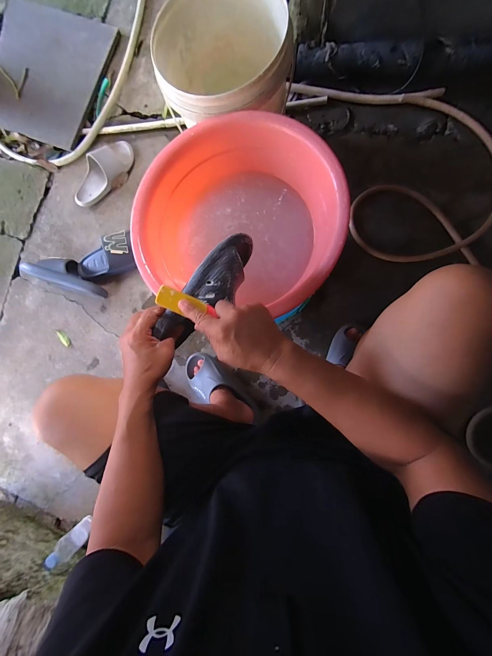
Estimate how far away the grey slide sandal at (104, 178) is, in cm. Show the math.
Opposite edges: (74, 198), (133, 153)
True size across the view ≈ 27.3 cm
Size in pixels = √((133 - 74)² + (198 - 153)²) = 74 px
Focal length ≈ 270 px
Depth = focal length × true size / size in pixels = 270 × 27.3 / 74 = 99.6 cm
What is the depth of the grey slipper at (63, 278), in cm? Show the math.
Opposite edges: (19, 263), (108, 294)
True size across the view ≈ 32.5 cm
Size in pixels = √((108 - 19)² + (294 - 263)²) = 94 px
Depth = focal length × true size / size in pixels = 270 × 32.5 / 94 = 93.4 cm
